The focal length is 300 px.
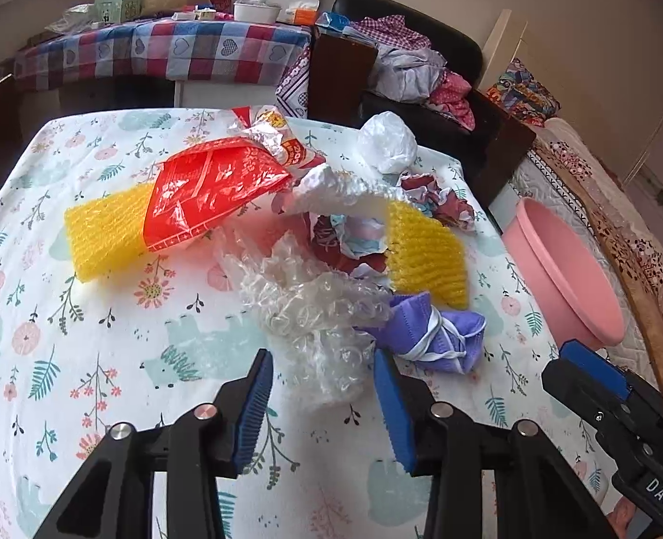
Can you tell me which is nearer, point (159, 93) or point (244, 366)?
point (244, 366)

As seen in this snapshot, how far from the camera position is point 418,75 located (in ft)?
2.845

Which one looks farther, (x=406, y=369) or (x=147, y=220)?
(x=406, y=369)

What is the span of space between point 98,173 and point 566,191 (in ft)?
4.090

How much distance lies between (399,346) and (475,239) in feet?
0.579

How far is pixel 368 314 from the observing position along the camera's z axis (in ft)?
0.452

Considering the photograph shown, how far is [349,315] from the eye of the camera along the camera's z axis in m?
0.131

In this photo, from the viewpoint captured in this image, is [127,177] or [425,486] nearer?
[425,486]

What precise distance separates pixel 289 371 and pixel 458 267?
5.44 inches

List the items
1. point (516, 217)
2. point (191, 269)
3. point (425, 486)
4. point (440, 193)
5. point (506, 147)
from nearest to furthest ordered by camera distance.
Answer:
point (425, 486), point (191, 269), point (440, 193), point (516, 217), point (506, 147)

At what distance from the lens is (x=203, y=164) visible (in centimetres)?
14.8

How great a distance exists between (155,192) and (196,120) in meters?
0.149

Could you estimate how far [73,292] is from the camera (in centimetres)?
12.1

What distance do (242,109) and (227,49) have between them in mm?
739

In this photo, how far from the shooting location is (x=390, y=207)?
17.9 centimetres

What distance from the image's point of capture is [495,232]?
282 mm

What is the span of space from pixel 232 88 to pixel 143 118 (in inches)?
28.01

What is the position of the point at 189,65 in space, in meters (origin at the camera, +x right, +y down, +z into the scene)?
(-0.427, -0.629, 0.664)

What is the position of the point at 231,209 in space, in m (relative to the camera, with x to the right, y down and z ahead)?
(-0.046, -0.028, 0.130)

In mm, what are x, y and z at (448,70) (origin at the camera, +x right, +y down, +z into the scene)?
(498, -846, 969)

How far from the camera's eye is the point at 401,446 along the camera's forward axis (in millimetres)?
73

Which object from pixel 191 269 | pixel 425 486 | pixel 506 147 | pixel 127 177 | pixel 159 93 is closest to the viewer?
pixel 425 486

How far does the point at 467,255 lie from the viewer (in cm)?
25.3
